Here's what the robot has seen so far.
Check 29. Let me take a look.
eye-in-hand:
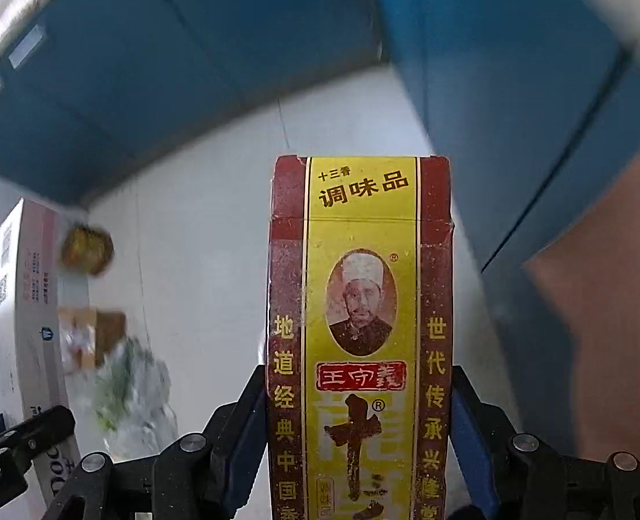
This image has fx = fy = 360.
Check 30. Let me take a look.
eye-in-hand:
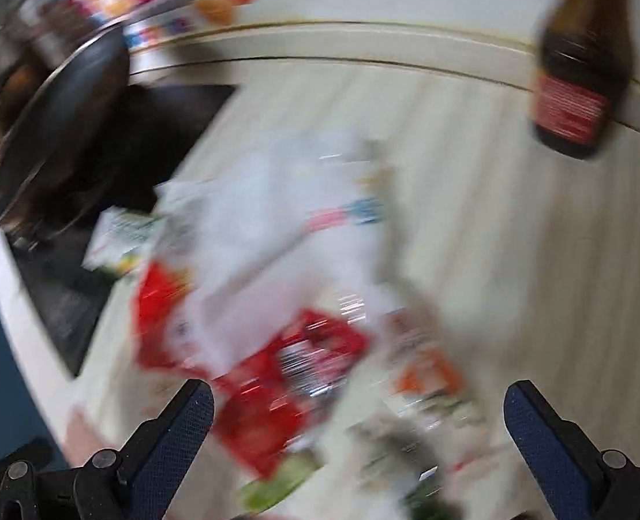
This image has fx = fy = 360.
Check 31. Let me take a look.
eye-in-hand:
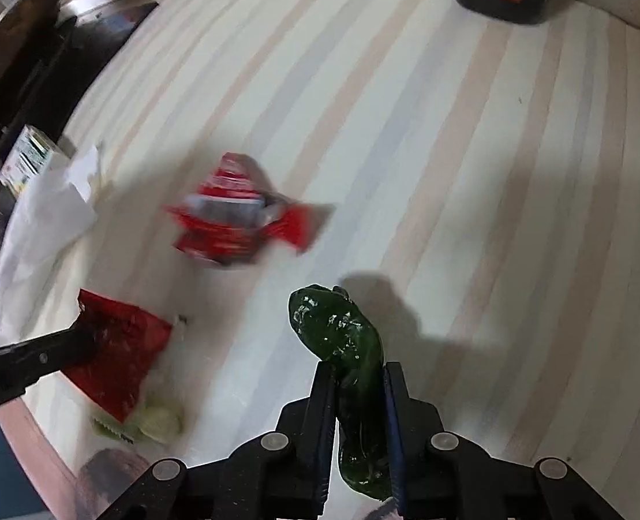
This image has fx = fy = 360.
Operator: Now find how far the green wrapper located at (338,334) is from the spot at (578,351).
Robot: 9.2 centimetres
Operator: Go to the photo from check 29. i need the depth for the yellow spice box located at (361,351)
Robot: 10.3 centimetres
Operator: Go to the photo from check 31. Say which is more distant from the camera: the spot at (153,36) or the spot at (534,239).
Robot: the spot at (153,36)
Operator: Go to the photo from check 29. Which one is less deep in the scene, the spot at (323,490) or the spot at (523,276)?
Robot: the spot at (323,490)
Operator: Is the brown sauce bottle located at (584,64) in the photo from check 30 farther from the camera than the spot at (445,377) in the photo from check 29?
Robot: yes
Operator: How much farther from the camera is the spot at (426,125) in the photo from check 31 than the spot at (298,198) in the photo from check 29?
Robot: 5.1 centimetres
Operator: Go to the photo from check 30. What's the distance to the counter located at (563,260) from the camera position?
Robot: 20.2 centimetres
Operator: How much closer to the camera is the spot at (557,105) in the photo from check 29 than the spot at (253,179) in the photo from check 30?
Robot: 10.9 centimetres
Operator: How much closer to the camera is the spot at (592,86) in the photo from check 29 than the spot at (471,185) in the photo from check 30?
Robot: 10.3 centimetres
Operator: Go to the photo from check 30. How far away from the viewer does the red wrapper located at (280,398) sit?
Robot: 21.8 centimetres
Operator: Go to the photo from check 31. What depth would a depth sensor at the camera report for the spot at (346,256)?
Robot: 15.4 centimetres
